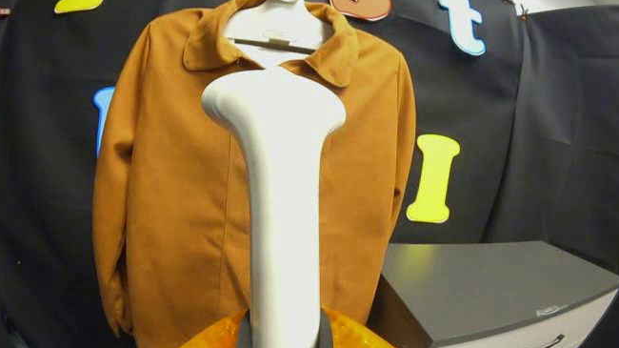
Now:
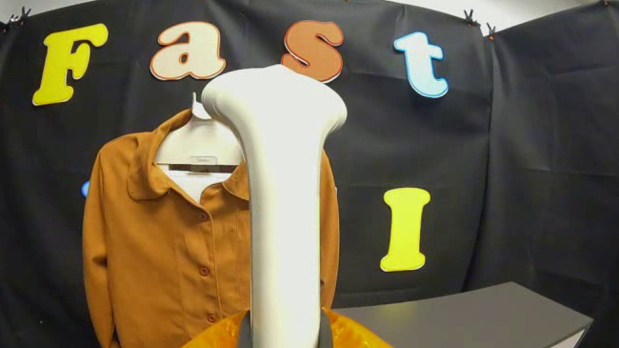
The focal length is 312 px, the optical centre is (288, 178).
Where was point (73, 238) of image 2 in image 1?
[74, 156]
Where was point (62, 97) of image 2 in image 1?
[89, 5]
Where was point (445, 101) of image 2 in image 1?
[481, 61]
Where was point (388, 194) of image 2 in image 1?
[421, 139]
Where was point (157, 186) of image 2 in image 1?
[225, 53]
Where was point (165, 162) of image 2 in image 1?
[232, 36]
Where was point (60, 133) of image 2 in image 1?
[81, 40]
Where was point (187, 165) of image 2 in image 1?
[258, 42]
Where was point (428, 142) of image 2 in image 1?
[462, 96]
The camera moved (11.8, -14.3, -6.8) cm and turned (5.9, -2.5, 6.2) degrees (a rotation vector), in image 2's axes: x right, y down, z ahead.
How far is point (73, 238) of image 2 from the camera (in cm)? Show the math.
Match in image 1: (74, 156)
Lens distortion: too large to triangulate
Estimated depth ≈ 75.3 cm
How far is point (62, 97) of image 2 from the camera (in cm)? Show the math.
Match in image 1: (89, 5)
Lens distortion: too large to triangulate
Estimated depth ≈ 76.8 cm
